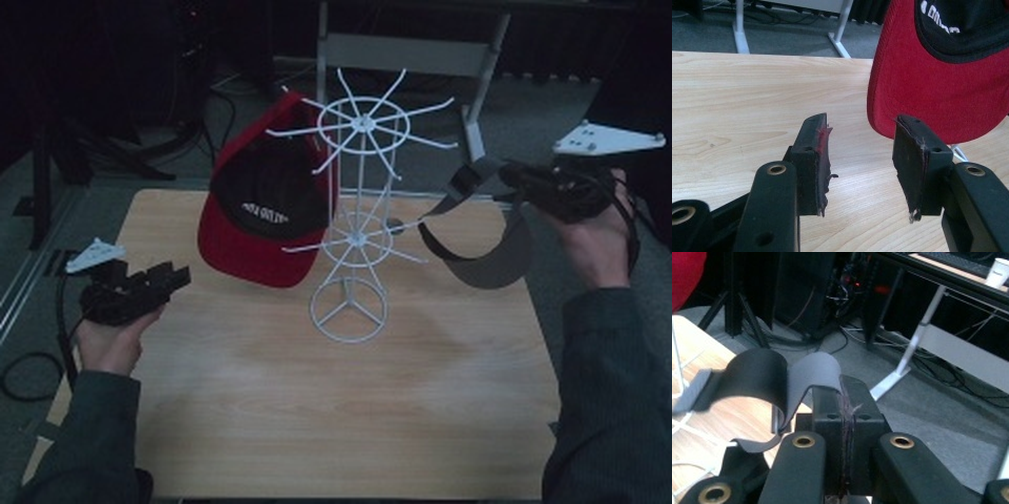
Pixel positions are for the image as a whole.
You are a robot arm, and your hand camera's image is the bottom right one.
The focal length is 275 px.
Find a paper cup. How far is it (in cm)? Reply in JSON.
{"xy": [999, 270], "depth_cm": 97.1}
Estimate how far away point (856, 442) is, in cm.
8.1
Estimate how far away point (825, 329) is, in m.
1.88
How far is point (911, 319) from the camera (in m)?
2.04
